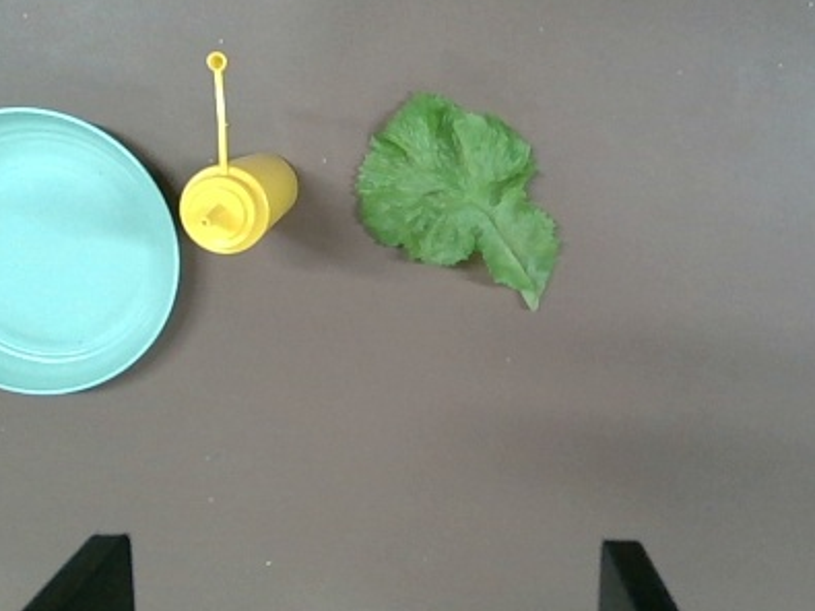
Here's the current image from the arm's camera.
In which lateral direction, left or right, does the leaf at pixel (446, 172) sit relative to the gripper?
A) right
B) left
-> A) right
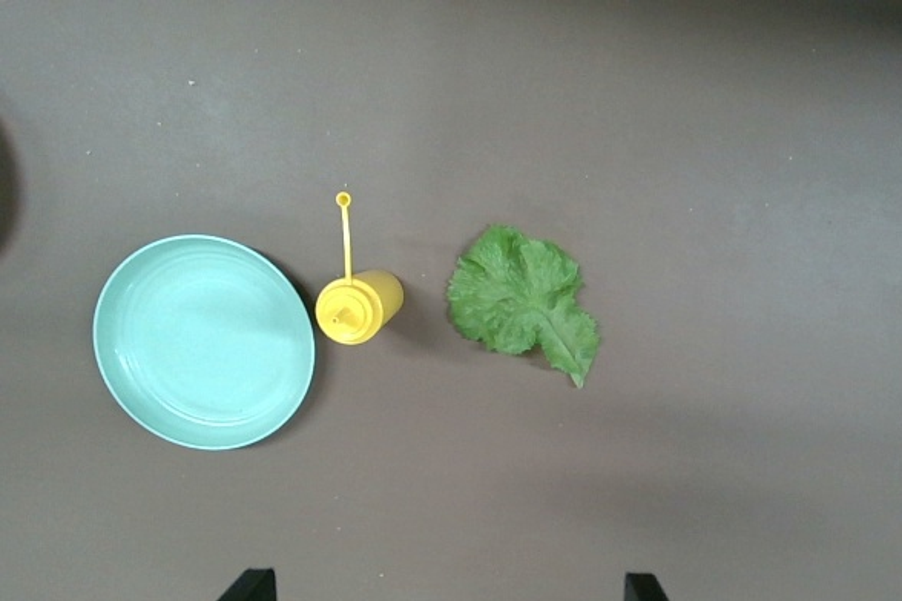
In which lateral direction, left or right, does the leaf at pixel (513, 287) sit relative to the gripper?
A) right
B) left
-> A) right
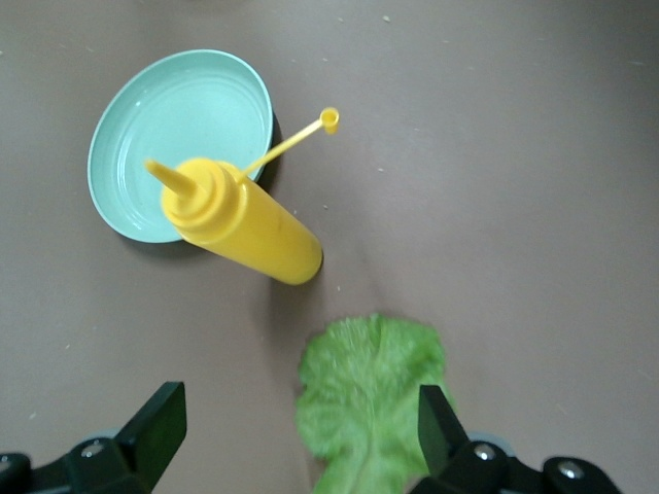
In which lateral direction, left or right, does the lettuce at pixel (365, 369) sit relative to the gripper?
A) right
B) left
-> A) right
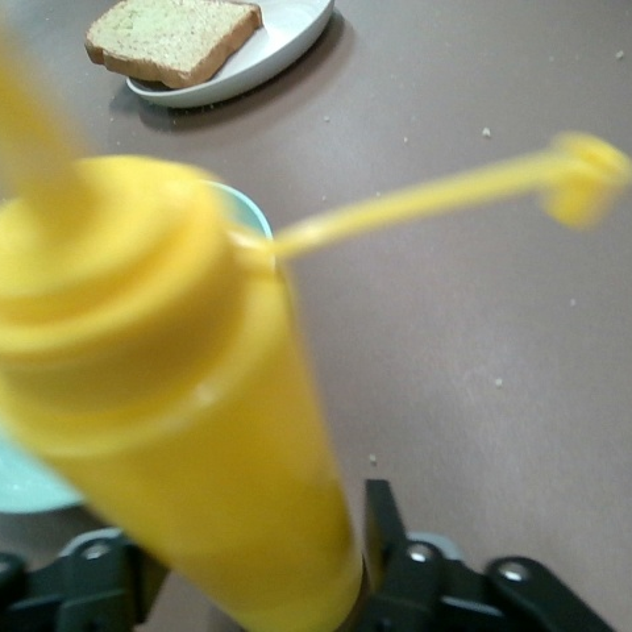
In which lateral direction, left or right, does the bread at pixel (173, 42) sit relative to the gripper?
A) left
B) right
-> A) left
